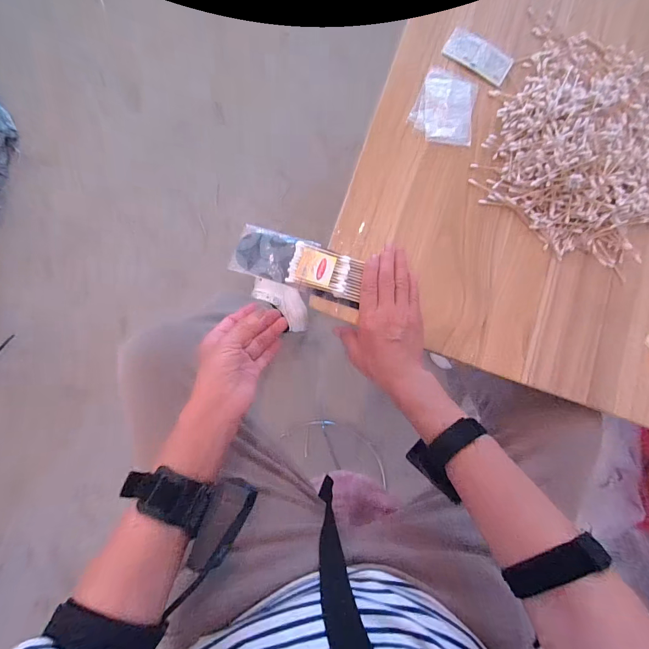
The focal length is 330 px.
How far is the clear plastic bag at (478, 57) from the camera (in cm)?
48.7
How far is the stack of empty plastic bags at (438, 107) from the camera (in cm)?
46.5
